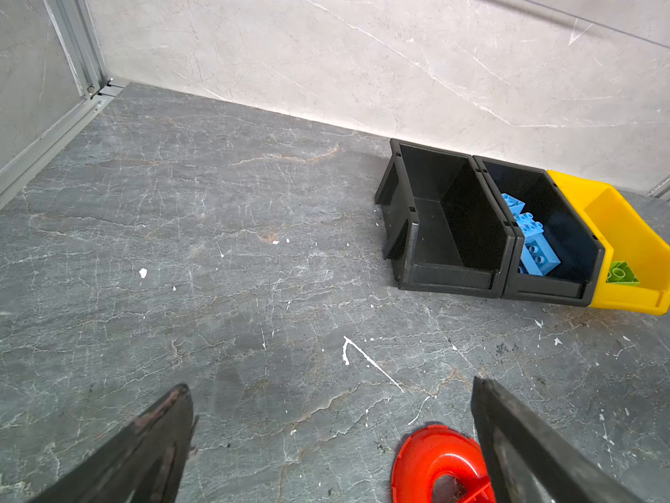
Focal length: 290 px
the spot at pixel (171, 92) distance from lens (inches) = 18
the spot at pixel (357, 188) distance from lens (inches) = 17
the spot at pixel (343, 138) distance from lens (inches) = 19
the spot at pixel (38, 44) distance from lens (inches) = 15
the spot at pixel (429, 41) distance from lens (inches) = 18
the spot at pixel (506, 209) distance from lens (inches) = 13
